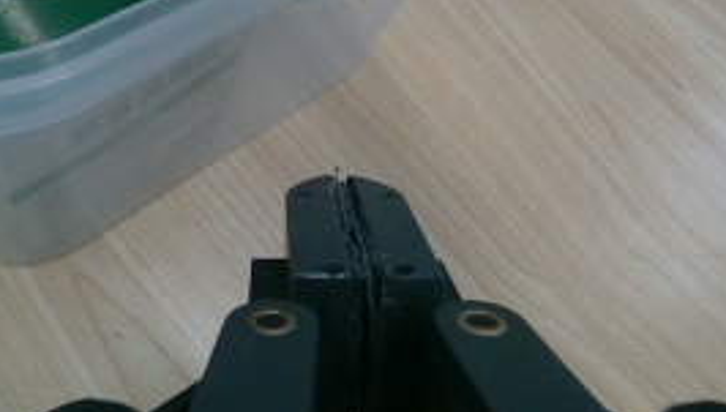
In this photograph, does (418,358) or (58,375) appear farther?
(58,375)

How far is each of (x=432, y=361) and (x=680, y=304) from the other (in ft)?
0.73

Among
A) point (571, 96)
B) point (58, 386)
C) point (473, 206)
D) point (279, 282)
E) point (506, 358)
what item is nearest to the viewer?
point (506, 358)

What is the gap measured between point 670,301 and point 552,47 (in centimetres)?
12.6

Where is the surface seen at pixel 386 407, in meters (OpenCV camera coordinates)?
(0.003, 0.028, 0.084)

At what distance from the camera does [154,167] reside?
16.6 centimetres

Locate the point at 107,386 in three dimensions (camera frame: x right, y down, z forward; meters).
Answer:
(-0.072, 0.051, 0.161)

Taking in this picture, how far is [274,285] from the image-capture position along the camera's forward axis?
88 mm

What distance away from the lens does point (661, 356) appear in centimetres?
24.7

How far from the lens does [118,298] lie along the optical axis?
17.1cm

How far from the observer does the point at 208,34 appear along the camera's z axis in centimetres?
11.2

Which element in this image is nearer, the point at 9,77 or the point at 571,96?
the point at 9,77

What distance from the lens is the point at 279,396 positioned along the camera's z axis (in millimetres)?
61

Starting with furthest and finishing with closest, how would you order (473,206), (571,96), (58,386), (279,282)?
(571,96)
(473,206)
(58,386)
(279,282)

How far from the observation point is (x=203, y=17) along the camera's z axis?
107 mm

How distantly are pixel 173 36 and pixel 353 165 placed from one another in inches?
4.98

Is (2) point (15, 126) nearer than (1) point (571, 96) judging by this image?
Yes

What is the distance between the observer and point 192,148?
0.18 m

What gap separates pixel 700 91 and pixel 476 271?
184mm

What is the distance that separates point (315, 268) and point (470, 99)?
0.20 m

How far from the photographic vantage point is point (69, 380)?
0.16 meters

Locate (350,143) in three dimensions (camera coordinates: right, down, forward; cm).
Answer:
(-0.5, -2.4, 22.9)

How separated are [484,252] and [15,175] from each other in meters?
0.17
